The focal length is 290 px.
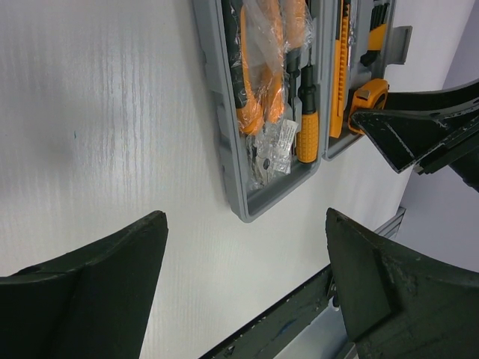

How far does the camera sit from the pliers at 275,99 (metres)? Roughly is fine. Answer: About 0.22m.
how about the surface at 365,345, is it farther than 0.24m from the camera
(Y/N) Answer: N
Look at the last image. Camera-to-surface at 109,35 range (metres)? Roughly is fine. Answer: Roughly 0.15m from the viewpoint.
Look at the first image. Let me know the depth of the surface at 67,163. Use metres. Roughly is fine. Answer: Close to 0.16m.
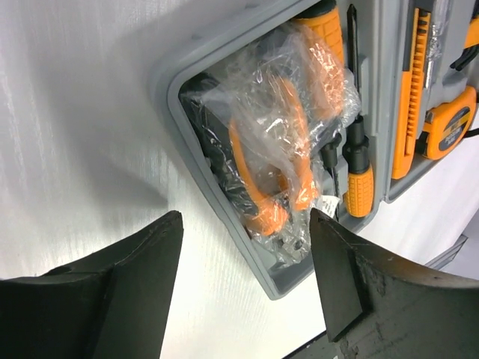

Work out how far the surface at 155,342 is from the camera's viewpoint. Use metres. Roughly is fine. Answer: About 0.11m.
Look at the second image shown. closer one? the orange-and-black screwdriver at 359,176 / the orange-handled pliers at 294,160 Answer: The orange-handled pliers are closer to the camera.
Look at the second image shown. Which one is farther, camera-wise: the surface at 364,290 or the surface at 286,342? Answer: It would be the surface at 286,342.
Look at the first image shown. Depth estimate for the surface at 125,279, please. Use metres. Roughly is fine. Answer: The camera is 0.10m from the surface at 125,279.
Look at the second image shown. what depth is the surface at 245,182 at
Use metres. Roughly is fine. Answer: The depth is 0.14m.
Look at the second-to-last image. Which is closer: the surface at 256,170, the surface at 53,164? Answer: It looks like the surface at 53,164 is nearer.
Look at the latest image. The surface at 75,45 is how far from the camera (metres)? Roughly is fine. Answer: 0.10m or so.
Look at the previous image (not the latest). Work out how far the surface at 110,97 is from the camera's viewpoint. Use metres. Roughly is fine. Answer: I'd say 0.16m.
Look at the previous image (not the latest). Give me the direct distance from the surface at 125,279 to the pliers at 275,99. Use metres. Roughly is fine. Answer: ~0.17m
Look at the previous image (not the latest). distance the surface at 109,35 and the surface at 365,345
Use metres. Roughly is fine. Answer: approx 0.18m
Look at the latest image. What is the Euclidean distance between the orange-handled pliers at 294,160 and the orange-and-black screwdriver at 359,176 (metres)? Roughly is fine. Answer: Looks like 0.08m.
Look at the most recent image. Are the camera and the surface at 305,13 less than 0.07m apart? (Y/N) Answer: N
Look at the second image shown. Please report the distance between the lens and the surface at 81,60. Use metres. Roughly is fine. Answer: 0.10m or so.
